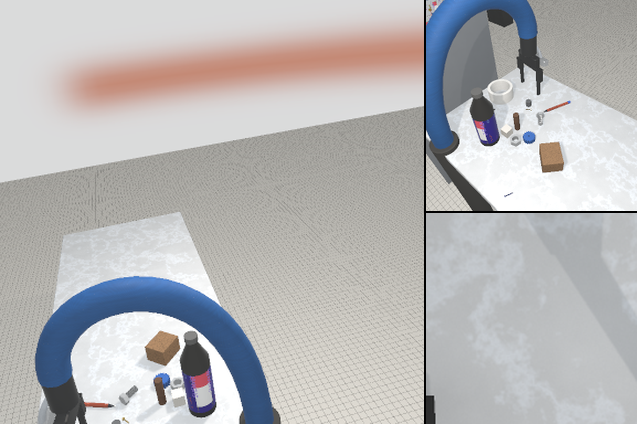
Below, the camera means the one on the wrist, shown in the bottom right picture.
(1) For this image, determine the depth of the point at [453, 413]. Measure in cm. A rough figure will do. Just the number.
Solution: 11
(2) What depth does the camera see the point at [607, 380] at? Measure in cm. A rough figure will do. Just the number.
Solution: 10
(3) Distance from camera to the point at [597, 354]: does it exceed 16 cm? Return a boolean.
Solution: False
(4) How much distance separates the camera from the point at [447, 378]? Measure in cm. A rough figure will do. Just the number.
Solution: 11
